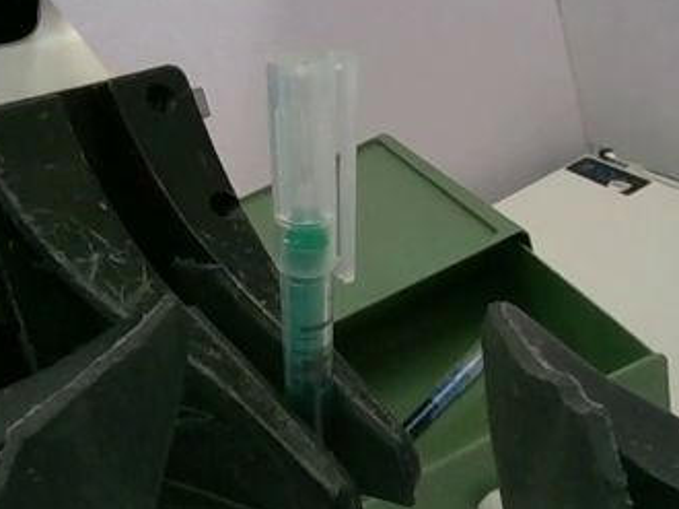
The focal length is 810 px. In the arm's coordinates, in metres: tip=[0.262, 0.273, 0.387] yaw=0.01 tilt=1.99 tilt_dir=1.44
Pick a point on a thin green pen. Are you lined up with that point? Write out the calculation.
Thin green pen: pixel (313, 87)
Where the gripper would land if lowered straight down: (332, 322)
Gap right in the picture ≈ 0.011 m, after correcting for the viewing angle (in raw pixels, the point is left of the landing spot)
Gap up in the picture ≈ -0.002 m
Picture right, in the arm's axes = (cos(yaw), sin(yaw)) = (cos(0.01), sin(0.01)) = (1.000, 0.010)
Picture up, in the arm's axes = (-sin(yaw), cos(yaw)) = (-0.010, 1.000)
Move = gap right · picture right + gap up · picture up = 0.011 · (1.000, 0.010) + (-0.002) · (-0.010, 1.000) = (0.011, -0.002) m
Target = tip + move = (0.262, 0.273) + (0.011, -0.002) = (0.273, 0.271) m
Length of the move = √(0.011² + (-0.002)²) = 0.011 m
Lined up (within 0.02 m)? 0.011 < 0.02, so yes
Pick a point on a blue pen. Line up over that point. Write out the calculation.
Blue pen: pixel (459, 380)
Where the gripper would land if lowered straight down: (332, 322)
Gap right in the picture ≈ 0.000 m
Gap up in the picture ≈ 0.239 m, after correcting for the viewing angle (in raw pixels, the point is below the landing spot)
Picture right, in the arm's axes = (cos(yaw), sin(yaw)) = (cos(0.01), sin(0.01)) = (1.000, 0.010)
Picture up, in the arm's axes = (-sin(yaw), cos(yaw)) = (-0.010, 1.000)
Move = gap right · picture right + gap up · picture up = 0.000 · (1.000, 0.010) + 0.239 · (-0.010, 1.000) = (-0.002, 0.239) m
Target = tip + move = (0.262, 0.273) + (-0.002, 0.239) = (0.260, 0.512) m
Length of the move = √((-0.002)² + 0.239²) = 0.239 m
Lined up before moving (within 0.02 m)? 0.239 ≥ 0.02, so no
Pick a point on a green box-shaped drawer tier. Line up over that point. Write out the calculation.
Green box-shaped drawer tier: pixel (441, 256)
Where the gripper would land if lowered straight down: (332, 322)
Gap right in the picture ≈ 0.009 m
Gap up in the picture ≈ 0.263 m
Picture right, in the arm's axes = (cos(yaw), sin(yaw)) = (cos(0.01), sin(0.01)) = (1.000, 0.010)
Picture up, in the arm's axes = (-sin(yaw), cos(yaw)) = (-0.010, 1.000)
Move = gap right · picture right + gap up · picture up = 0.009 · (1.000, 0.010) + 0.263 · (-0.010, 1.000) = (0.006, 0.263) m
Target = tip + move = (0.262, 0.273) + (0.006, 0.263) = (0.268, 0.536) m
Length of the move = √(0.006² + 0.263²) = 0.263 m
Lined up before moving (within 0.02 m)? 0.263 ≥ 0.02, so no
